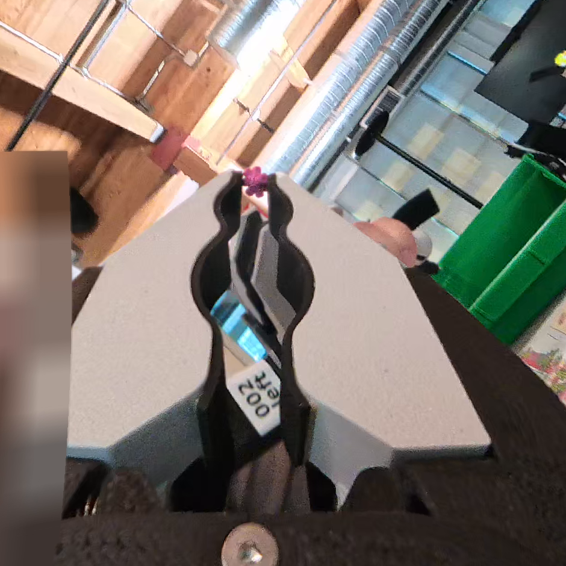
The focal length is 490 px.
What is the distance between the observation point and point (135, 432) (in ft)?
0.223

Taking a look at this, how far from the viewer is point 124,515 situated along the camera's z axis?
0.060m

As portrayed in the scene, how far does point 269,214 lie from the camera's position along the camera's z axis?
131 mm

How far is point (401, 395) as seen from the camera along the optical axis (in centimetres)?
7.5

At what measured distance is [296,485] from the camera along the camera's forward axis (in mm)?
440

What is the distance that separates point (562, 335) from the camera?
37.3 cm

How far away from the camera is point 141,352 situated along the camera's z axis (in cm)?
7.9

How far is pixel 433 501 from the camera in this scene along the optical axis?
64 mm

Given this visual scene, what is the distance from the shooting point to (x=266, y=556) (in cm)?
5.6
